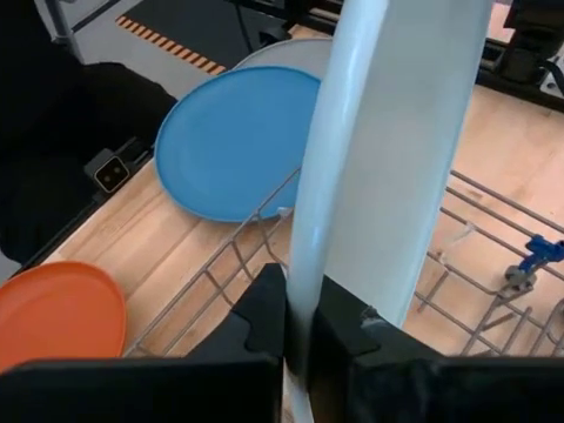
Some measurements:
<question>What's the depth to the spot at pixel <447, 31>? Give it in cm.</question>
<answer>approx. 16.4 cm</answer>
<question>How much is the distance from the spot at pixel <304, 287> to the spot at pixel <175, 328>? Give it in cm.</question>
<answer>approx. 38.7 cm</answer>
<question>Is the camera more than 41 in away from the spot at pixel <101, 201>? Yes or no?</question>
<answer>no</answer>
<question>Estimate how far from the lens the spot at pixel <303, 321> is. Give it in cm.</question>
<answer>approx. 8.0 cm</answer>
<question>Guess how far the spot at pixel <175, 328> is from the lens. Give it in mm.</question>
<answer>approx. 427 mm</answer>
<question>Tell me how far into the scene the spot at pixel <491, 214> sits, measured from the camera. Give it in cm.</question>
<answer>approx. 43.2 cm</answer>
